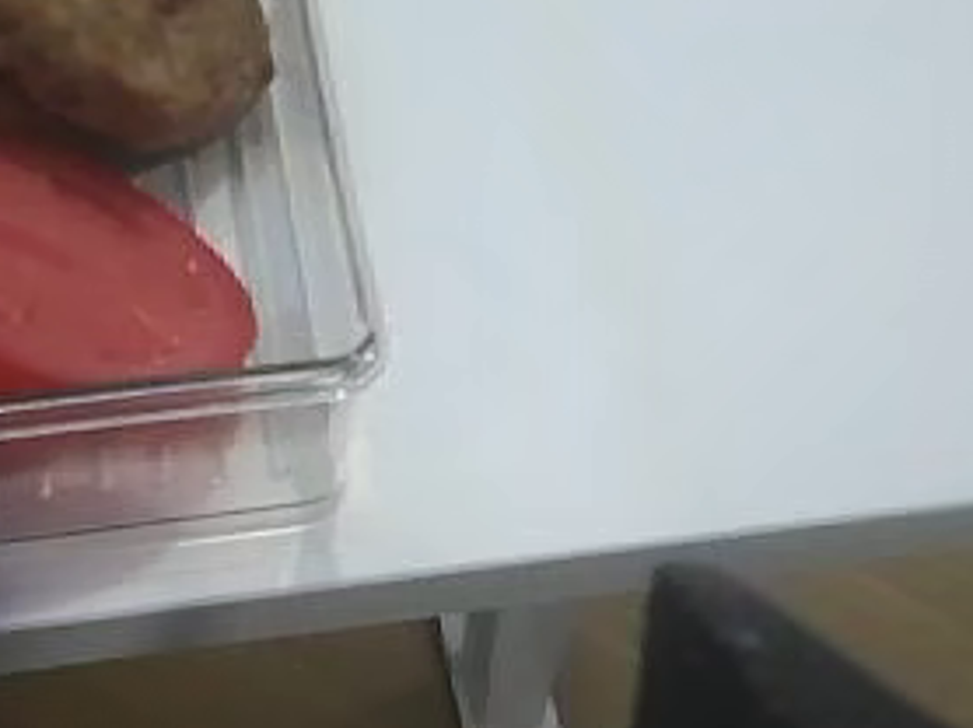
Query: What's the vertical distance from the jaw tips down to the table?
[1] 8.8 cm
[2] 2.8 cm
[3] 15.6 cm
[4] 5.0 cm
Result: [3] 15.6 cm
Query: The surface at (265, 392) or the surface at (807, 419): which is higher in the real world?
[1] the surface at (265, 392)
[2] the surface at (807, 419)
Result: [1] the surface at (265, 392)
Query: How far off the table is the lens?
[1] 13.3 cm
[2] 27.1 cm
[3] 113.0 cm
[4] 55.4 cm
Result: [2] 27.1 cm
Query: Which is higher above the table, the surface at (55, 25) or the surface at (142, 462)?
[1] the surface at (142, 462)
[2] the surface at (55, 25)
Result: [2] the surface at (55, 25)
